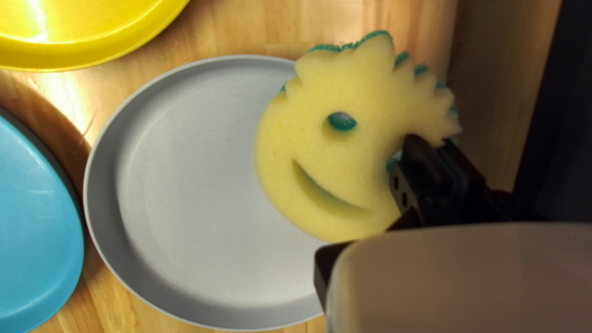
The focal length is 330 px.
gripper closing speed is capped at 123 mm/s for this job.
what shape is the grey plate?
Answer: round with a raised rim
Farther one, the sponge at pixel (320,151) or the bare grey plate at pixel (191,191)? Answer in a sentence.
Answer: Between the sponge at pixel (320,151) and the bare grey plate at pixel (191,191), the object deeper in the scene is the bare grey plate.
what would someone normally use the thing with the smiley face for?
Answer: it's normally used for scrubbing and washing dishes.
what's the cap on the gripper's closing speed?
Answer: the closing speed is capped at 123 mm/s.
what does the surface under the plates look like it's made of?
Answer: it looks like it's made of wood.
